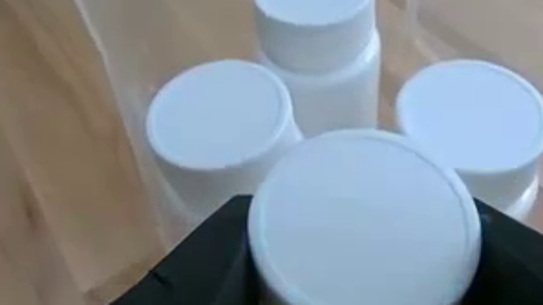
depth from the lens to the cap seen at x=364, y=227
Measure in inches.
3.1
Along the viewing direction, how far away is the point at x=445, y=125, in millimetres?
129
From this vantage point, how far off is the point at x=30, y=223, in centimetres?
22.1
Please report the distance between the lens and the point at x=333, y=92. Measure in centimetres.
17.8
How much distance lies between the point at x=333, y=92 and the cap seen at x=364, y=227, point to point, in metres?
0.104
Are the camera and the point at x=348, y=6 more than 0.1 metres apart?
yes
